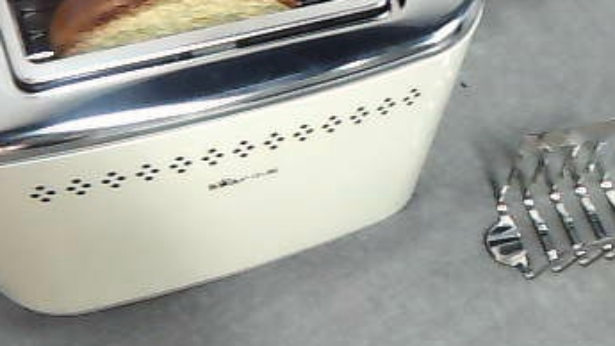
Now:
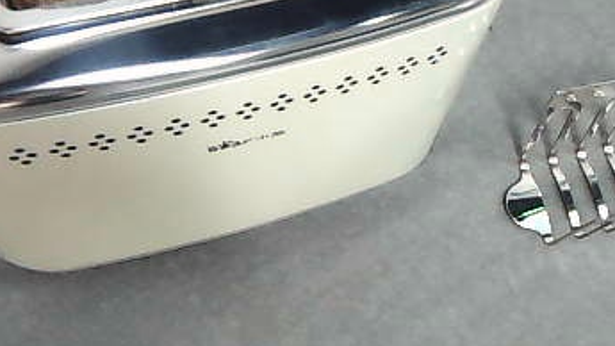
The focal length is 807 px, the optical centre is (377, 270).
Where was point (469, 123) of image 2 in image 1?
[449, 171]
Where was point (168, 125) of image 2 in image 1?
[172, 163]
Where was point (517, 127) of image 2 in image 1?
[494, 174]
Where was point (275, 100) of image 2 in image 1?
[268, 139]
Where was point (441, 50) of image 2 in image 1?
[414, 92]
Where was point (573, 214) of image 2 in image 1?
[551, 252]
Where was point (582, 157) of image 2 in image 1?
[555, 199]
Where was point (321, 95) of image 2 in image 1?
[309, 134]
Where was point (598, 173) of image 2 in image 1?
[572, 214]
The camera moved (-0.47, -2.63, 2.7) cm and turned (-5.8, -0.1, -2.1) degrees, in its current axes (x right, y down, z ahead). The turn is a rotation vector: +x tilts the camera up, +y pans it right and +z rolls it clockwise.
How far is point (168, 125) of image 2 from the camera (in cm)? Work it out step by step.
Same point in image 1: (172, 163)
Lens distortion: small
With the camera's turn undone = (172, 163) rotated by (5.8, 0.1, 2.1) degrees = (175, 71)
Parallax in y = 71 − 125 = -54 px
Pixels from centre = 71 − 270 = -199 px
Depth = (focal length × move down − pixels from centre × move ahead) / parallax = (807 × (-2.63) − (-199) × 2.7) / (-54) = (-2122.41 − (-537.3)) / (-54) = -1585.11 / (-54) = 29.4 cm
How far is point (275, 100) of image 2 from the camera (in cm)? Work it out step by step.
Same point in image 1: (268, 139)
Lens distortion: small
With the camera's turn undone = (268, 139) rotated by (5.8, 0.1, 2.1) degrees = (274, 50)
Parallax in y = 50 − 100 = -50 px
Pixels from centre = 50 − 270 = -220 px
Depth = (focal length × move down − pixels from centre × move ahead) / parallax = (807 × (-2.63) − (-220) × 2.7) / (-50) = (-2122.41 − (-594)) / (-50) = -1528.41 / (-50) = 30.6 cm
